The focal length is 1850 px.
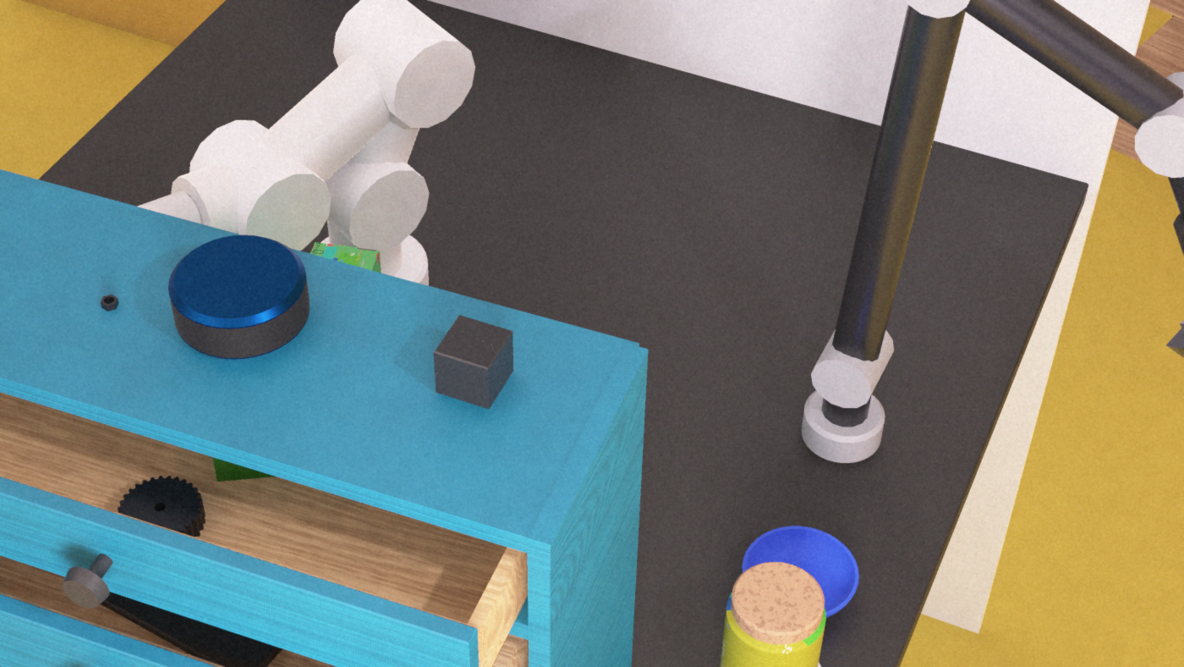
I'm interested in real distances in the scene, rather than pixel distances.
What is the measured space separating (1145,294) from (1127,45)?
4.057 ft

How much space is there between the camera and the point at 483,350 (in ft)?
3.63

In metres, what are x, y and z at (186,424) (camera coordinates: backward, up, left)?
(-1.109, -0.055, 0.243)

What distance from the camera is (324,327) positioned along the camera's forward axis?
1.17 metres

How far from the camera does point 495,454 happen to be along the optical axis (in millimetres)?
1096

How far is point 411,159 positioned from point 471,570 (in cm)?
90.5

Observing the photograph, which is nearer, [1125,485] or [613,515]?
[613,515]

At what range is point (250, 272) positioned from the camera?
115.4 cm

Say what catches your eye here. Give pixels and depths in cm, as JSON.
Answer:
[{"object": "gear", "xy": [166, 504], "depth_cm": 114.8}, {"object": "jar", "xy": [774, 619], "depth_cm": 139.2}]

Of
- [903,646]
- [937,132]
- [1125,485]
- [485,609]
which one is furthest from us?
[1125,485]

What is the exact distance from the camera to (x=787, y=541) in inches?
62.36

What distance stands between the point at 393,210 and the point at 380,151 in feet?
0.19

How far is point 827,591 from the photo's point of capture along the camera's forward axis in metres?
1.56

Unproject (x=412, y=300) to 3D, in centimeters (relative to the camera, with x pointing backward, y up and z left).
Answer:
(-118.9, 2.1, 11.6)

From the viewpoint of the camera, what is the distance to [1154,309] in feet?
9.74

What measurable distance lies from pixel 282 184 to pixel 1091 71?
0.69 metres

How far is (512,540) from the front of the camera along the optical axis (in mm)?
1058

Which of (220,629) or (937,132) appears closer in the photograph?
(220,629)
